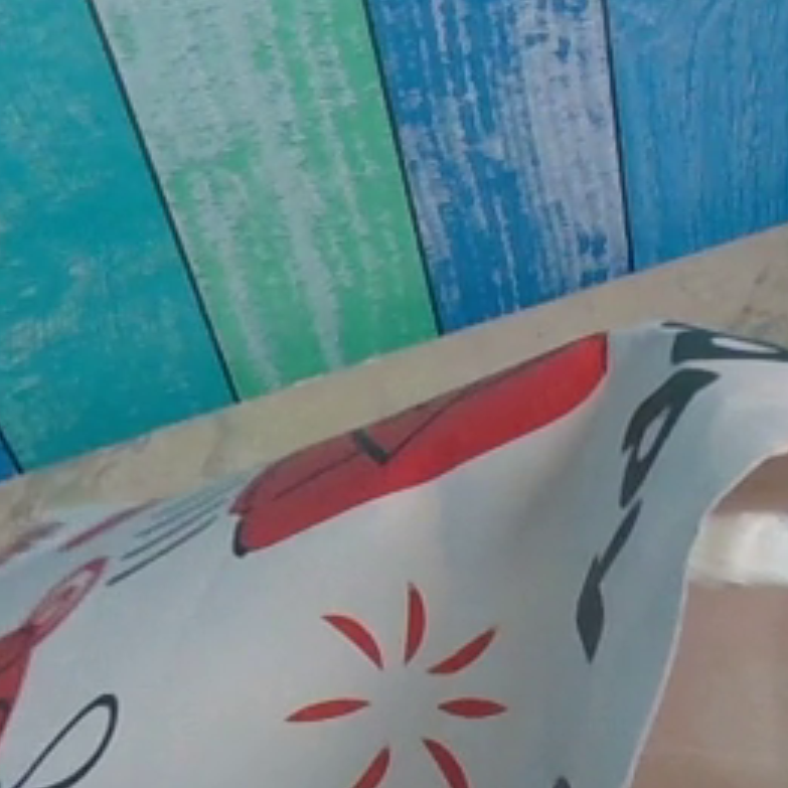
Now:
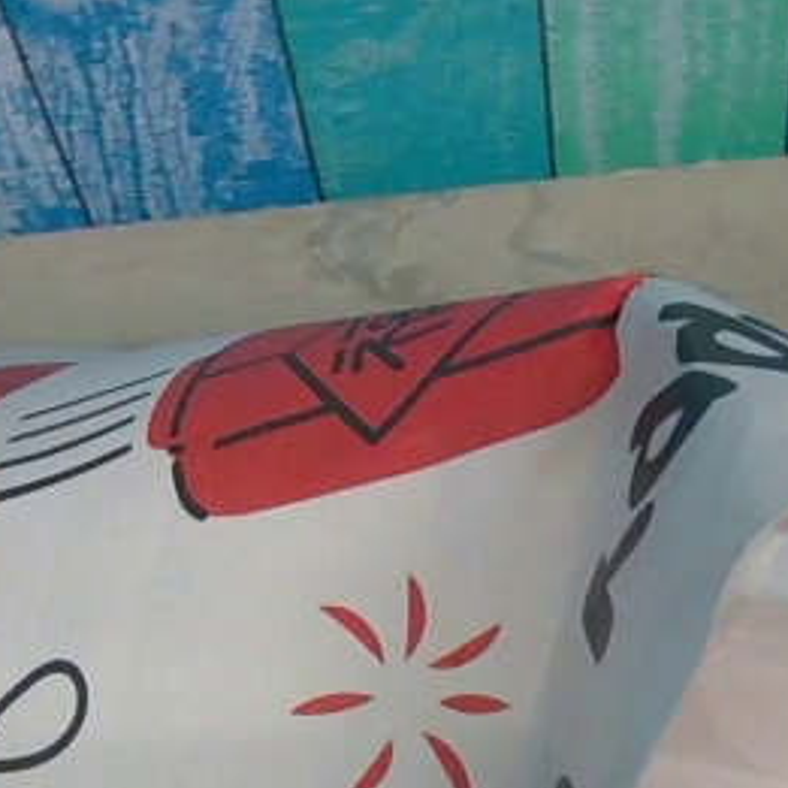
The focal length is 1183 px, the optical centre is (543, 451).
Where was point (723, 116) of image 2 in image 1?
[374, 315]
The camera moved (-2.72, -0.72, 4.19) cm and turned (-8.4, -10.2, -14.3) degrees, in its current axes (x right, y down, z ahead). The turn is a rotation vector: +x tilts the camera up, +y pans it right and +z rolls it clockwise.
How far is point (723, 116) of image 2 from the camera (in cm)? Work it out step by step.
In image 1: (374, 315)
Lens distortion: small
Without the rotation = (374, 315) rotated by (8.4, 10.2, 14.3) degrees = (644, 125)
Parallax in x = 644 - 723 = -79 px
Pixels from centre = 644 - 543 = 101 px
Depth = (focal length * move right - pixels from centre * move ahead) / parallax = (1183 * (-2.72) - 101 * 4.19) / (-79) = (-3217.76 - 423.19) / (-79) = -3640.95 / (-79) = 46.1 cm
